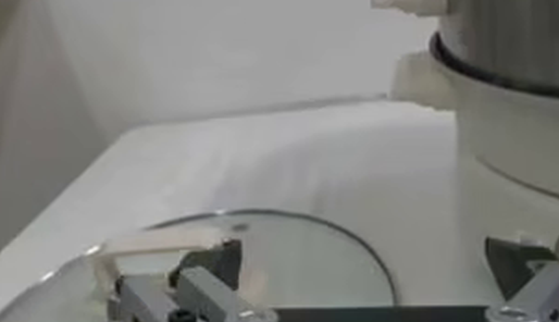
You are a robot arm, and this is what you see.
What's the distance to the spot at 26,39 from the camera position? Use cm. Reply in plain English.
That's 81.2 centimeters.
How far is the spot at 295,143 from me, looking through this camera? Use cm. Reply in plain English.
I'd say 68.7 centimeters.
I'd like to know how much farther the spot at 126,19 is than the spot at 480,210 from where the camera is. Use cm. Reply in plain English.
by 41.2 centimeters
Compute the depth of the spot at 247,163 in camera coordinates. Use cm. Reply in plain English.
It's roughly 65.6 centimeters from the lens.
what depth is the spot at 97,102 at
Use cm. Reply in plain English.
Roughly 83.5 centimeters from the viewpoint.
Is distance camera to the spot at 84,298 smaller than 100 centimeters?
yes
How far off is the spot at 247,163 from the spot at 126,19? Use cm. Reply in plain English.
They're about 27.0 centimeters apart.
